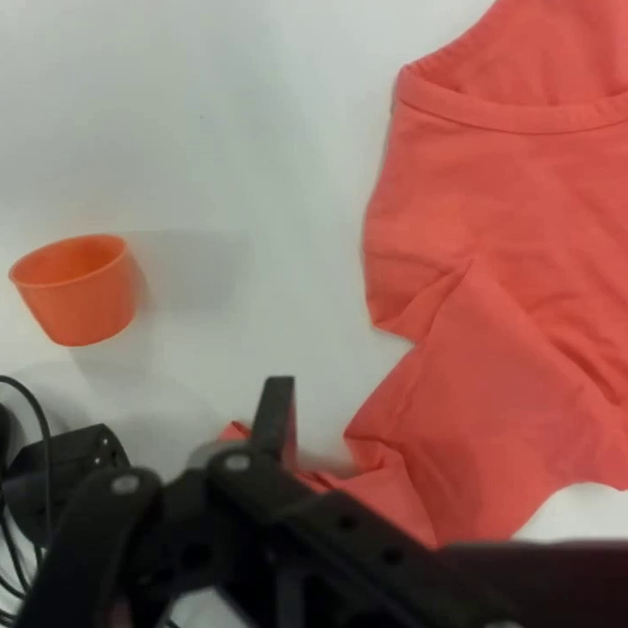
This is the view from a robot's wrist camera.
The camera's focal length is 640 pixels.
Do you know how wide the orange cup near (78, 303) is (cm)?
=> 5.4 centimeters
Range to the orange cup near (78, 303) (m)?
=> 0.311 meters
